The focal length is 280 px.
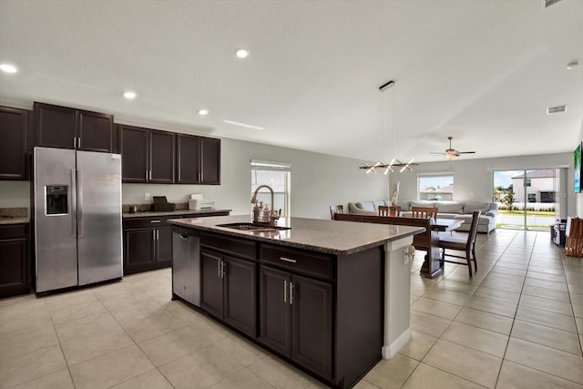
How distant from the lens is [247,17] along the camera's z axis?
2562 millimetres

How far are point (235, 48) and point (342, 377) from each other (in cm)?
309

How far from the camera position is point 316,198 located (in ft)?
25.1

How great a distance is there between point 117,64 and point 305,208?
521 cm

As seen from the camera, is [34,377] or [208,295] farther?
[208,295]

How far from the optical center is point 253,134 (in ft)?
18.0

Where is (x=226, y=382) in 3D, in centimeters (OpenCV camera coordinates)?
(-42, 120, 177)

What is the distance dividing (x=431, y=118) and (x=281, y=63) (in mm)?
4225

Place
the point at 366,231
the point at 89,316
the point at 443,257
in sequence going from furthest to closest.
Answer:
1. the point at 443,257
2. the point at 89,316
3. the point at 366,231

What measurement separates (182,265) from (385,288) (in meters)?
2.10

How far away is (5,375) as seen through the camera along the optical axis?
1839mm

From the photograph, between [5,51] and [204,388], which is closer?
[204,388]

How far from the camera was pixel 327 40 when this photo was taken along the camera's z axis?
3.04 m

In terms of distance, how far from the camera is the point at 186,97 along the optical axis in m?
3.79

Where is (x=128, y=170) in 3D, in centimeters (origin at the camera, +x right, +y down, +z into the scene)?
(-241, -35, 411)

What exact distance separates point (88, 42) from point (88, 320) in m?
2.62

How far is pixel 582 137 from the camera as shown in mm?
5676

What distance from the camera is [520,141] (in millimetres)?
7156

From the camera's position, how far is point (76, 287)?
138 inches

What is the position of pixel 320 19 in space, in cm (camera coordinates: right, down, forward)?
(28, -172, 272)

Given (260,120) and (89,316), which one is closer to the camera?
(89,316)

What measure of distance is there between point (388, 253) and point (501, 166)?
30.7 ft

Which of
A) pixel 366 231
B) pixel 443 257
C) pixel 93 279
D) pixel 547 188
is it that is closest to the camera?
pixel 366 231
